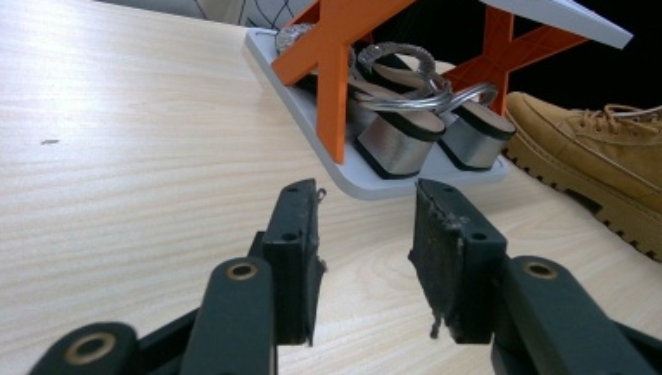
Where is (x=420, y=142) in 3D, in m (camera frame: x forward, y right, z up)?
(0.298, 0.072, 0.036)

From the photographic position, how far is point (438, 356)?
225 mm

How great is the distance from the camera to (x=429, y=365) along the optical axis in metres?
0.22

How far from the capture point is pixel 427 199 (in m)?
0.10

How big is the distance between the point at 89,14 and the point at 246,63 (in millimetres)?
143

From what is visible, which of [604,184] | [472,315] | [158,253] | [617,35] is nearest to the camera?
[472,315]

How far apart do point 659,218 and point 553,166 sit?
0.12 meters

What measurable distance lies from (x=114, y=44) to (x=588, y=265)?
491mm

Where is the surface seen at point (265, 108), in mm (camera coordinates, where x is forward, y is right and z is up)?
(341, -60, 72)

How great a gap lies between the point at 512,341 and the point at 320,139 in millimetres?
261

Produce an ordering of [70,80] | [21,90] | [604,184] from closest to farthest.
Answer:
[21,90], [70,80], [604,184]

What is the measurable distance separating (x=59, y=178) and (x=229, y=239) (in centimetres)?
9.9

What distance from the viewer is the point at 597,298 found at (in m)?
0.34

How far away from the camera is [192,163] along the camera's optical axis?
258mm

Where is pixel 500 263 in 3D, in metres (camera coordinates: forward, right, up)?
(0.074, 0.034, -0.015)

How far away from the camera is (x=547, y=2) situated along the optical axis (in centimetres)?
22.3

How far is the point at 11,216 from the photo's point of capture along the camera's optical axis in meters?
0.19

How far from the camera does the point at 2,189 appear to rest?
0.19m

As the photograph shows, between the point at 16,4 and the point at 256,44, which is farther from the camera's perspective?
the point at 256,44

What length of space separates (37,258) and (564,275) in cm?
21.2

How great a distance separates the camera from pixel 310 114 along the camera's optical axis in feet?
1.12

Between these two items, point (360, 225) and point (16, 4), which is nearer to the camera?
point (360, 225)

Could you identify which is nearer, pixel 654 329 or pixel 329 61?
pixel 329 61
